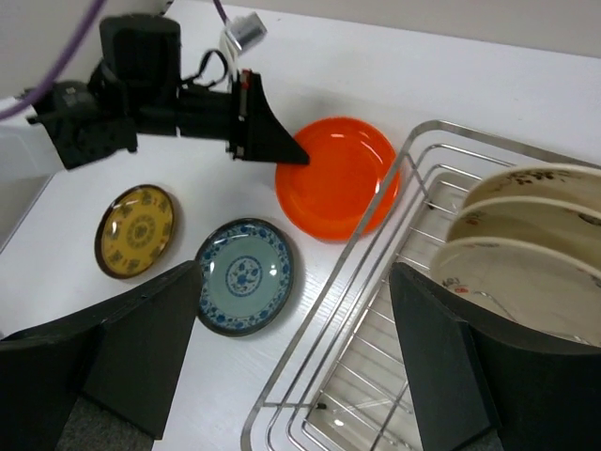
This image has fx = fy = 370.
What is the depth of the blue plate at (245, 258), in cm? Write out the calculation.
Actual size ~ 14.9 cm
Edges: (243, 219), (247, 333)
Apparent size = sqrt((247 - 243)**2 + (333 - 219)**2) = 114 px
Distance = focal length * actual size / apparent size = 370 * 14.9 / 114 = 48.4 cm
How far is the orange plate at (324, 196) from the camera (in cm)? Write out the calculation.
Actual size ~ 15.0 cm
Edges: (298, 226), (360, 121)
Apparent size = sqrt((360 - 298)**2 + (226 - 121)**2) = 122 px
Distance = focal length * actual size / apparent size = 370 * 15.0 / 122 = 45.5 cm
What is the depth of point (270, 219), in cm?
49.3
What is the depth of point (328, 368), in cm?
39.9
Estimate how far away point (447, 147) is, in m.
0.42
